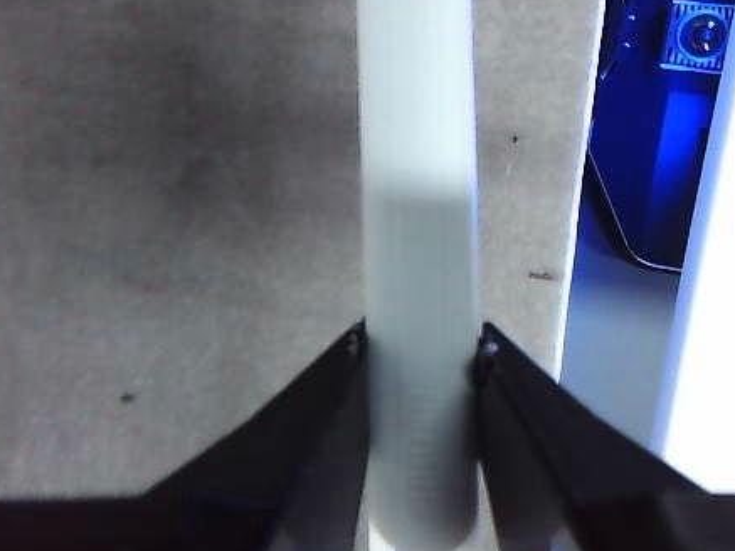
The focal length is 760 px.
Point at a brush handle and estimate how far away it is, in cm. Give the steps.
Pixel: (417, 143)
Edges: (362, 196), (476, 193)
Size in pixels = sqrt((476 - 362)**2 + (196 - 193)**2) = 114 px
Real size ~ 1.7 cm
Distance = focal length * real size / size in pixels = 760 * 1.7 / 114 = 11.3 cm
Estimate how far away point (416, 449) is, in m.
0.116
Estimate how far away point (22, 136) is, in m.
0.275
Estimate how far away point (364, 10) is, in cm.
11.5
